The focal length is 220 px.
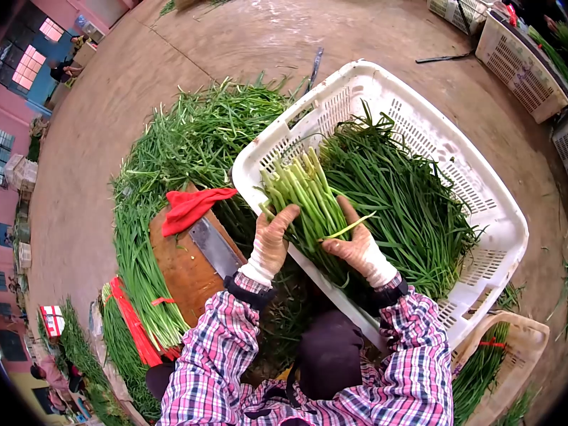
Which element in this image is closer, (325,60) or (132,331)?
(132,331)

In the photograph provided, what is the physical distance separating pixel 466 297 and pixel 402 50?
3.700ft

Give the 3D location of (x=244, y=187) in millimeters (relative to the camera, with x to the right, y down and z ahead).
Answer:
(-85, -55, 459)

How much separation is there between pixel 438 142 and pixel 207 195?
2.024 ft

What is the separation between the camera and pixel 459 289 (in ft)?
1.418

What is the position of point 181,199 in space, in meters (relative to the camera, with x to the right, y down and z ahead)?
(-0.277, -0.034, 0.543)

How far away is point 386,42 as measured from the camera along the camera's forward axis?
795 mm

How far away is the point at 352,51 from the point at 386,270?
104.8 cm

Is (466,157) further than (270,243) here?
Yes

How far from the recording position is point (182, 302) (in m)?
0.537

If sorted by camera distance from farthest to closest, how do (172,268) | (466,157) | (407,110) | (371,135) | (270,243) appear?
(371,135) → (172,268) → (407,110) → (466,157) → (270,243)

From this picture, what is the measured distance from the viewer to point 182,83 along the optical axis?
1.060m

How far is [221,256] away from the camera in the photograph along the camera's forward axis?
0.516m

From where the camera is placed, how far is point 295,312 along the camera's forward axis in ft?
2.348

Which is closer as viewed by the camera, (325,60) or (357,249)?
(357,249)

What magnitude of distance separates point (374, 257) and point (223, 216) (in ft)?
1.580

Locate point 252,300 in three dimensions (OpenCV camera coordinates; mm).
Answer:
(-49, 135, 315)

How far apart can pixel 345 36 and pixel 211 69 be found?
796mm

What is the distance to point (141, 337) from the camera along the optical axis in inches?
21.36

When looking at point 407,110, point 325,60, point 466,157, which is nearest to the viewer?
point 466,157

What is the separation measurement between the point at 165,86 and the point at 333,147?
4.148 ft

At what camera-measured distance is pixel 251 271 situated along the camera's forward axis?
1.060ft

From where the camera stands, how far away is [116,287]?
587mm
